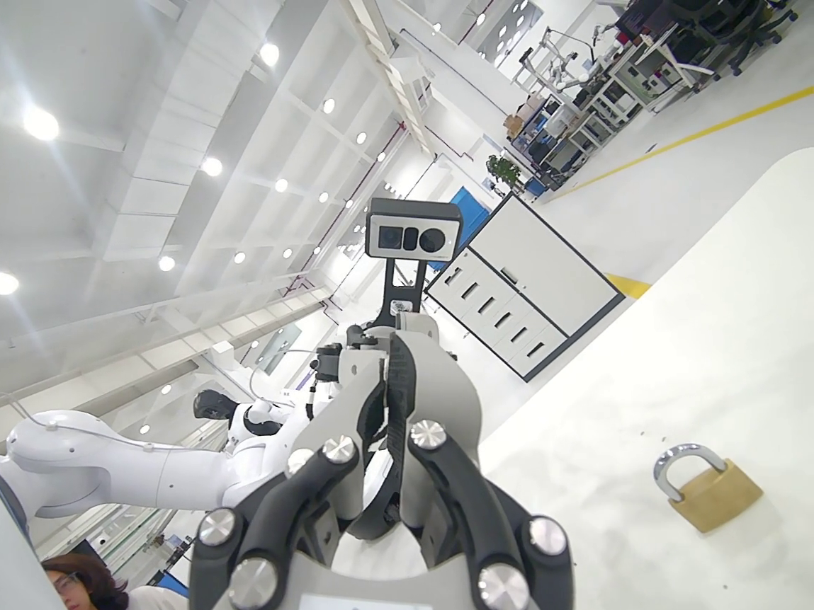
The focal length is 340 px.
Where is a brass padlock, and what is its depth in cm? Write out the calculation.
Location: (720, 490)
Opposite edges: (676, 511), (726, 459)
Size in pixels = sqrt((726 - 676)^2 + (511 - 459)^2) = 72 px
True size: about 4.3 cm
Depth = focal length * true size / size in pixels = 340 * 4.3 / 72 = 20.3 cm
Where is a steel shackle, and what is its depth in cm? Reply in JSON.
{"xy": [689, 449], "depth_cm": 18.8}
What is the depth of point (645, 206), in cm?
247.7
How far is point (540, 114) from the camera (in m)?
5.012
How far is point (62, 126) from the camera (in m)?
2.341
